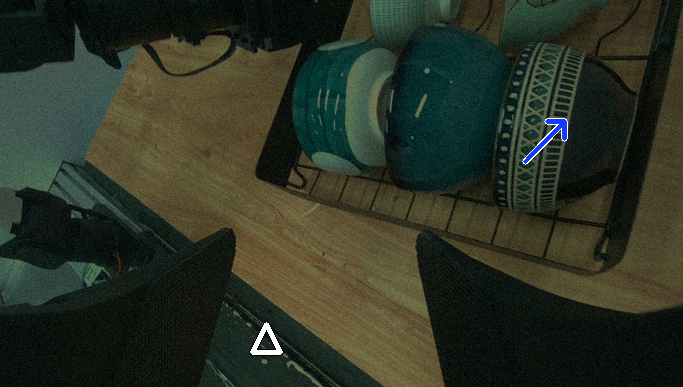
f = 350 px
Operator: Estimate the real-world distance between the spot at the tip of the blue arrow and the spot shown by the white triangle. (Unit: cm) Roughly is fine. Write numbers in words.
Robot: Thirty-three centimetres
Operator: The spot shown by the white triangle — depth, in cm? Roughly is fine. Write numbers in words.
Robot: Thirty-seven centimetres
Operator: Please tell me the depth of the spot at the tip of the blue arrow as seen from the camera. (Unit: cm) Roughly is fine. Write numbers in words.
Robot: Eighteen centimetres
